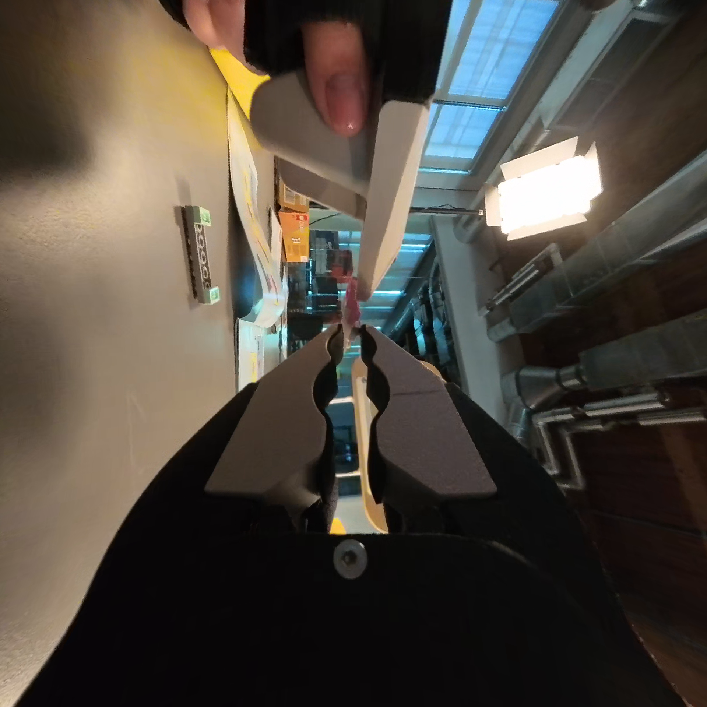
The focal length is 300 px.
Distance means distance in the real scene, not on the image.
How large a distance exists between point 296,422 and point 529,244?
3900 mm

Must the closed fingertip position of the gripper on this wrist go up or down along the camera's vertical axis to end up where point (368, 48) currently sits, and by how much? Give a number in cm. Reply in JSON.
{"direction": "up", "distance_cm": 7.9}

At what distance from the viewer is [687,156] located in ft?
6.825

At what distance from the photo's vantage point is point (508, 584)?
47 mm

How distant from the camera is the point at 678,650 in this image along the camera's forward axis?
1.888 metres

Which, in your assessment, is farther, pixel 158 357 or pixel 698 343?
pixel 698 343

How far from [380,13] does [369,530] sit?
445.2 centimetres

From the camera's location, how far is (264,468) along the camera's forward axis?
0.069 metres

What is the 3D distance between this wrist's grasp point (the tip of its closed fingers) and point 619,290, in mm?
3021

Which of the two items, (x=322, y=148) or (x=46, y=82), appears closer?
(x=46, y=82)

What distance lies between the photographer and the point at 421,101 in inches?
3.46

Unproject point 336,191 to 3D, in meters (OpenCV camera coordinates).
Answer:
(-0.008, -0.078, 0.143)

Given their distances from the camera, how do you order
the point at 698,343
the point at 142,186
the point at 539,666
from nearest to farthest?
the point at 539,666, the point at 142,186, the point at 698,343

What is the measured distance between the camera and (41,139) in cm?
6.9

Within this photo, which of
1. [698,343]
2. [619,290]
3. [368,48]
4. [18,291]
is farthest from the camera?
[619,290]

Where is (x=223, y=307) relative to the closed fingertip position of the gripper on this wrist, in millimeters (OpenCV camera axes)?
(-91, -19, 56)

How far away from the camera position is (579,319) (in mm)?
2927

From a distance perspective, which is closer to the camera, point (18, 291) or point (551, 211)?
point (18, 291)

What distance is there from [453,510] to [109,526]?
0.100 metres

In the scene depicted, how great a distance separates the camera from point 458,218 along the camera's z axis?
380.7cm

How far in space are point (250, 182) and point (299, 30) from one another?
26.1 centimetres

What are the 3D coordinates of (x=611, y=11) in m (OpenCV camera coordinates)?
(1.584, -2.100, 1.824)

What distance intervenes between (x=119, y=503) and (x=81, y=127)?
111mm

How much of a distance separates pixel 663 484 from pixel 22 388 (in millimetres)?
3304

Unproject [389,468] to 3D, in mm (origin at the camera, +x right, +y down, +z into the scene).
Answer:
(8, 27, 70)

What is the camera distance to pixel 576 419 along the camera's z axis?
237.1cm

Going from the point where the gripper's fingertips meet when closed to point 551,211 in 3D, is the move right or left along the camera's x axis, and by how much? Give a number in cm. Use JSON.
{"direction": "right", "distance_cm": 70.7}
